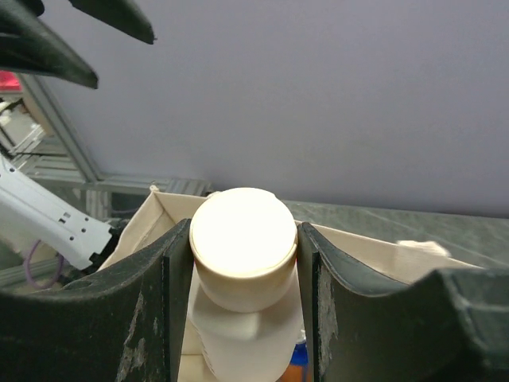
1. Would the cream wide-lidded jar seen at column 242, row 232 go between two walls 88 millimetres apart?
Yes
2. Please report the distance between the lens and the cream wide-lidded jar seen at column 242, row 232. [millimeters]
129 millimetres
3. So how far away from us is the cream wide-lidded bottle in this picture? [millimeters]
133 millimetres
